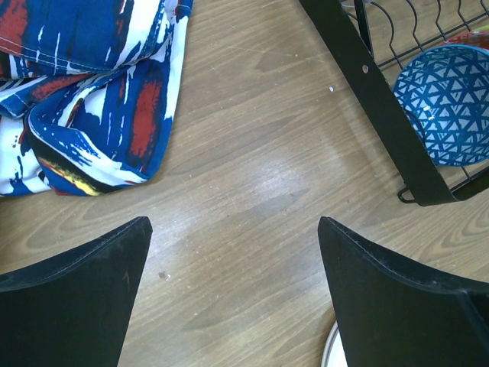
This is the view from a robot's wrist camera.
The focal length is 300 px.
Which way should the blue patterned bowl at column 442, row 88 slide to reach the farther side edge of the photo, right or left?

left

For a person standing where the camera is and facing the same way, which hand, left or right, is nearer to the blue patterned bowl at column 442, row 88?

right

